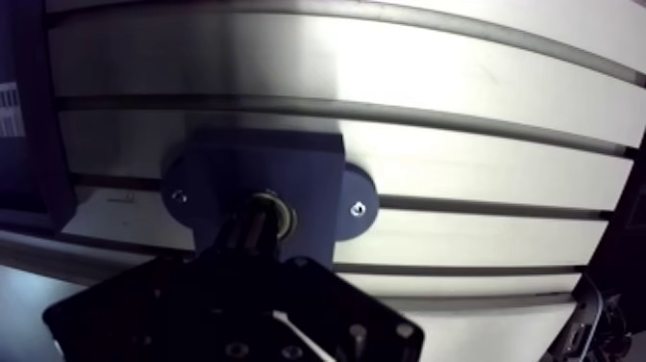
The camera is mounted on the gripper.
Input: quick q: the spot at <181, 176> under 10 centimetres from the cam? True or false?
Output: False
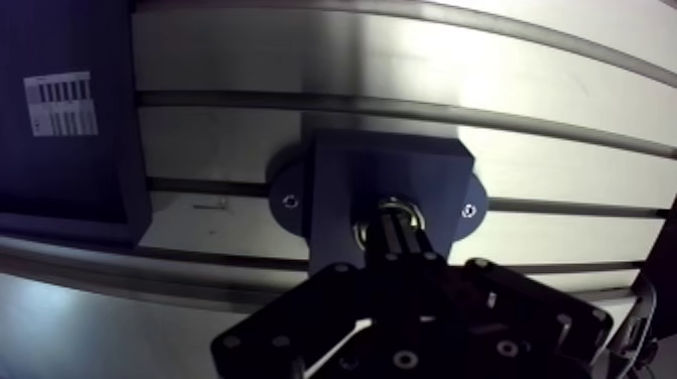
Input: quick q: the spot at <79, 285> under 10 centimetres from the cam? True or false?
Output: False
